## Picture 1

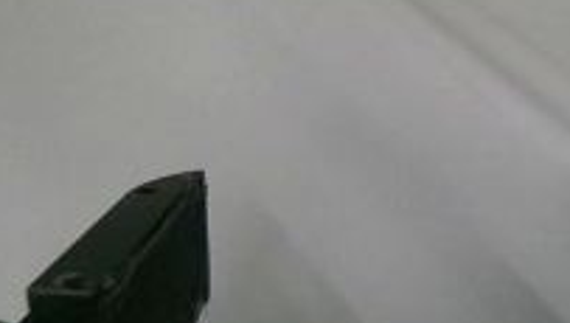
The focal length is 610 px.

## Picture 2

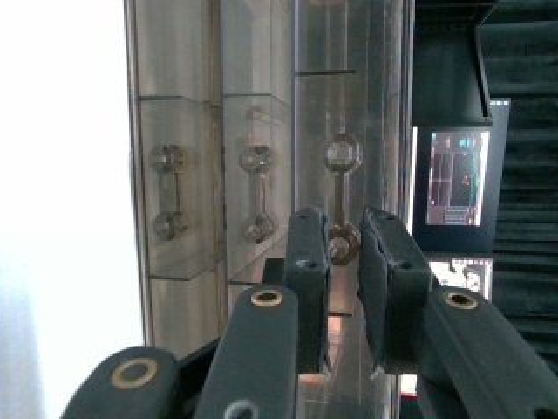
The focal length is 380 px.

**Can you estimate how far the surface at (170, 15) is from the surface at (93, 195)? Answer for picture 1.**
Approximately 5.6 centimetres.

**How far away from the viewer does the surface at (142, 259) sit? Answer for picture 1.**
Around 6.7 centimetres.

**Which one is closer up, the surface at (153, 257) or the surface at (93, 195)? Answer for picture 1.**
Going with the surface at (153, 257).

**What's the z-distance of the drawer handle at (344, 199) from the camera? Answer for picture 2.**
12.3 centimetres, roughly.

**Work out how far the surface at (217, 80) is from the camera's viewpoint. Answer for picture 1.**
Looks like 15.3 centimetres.

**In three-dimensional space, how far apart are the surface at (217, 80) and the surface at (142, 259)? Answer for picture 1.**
I'd say 9.2 centimetres.

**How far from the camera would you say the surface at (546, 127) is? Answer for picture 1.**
Its depth is about 13.6 centimetres.

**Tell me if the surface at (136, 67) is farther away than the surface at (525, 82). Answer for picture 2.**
no

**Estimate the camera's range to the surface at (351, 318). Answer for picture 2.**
About 12.7 centimetres from the camera.

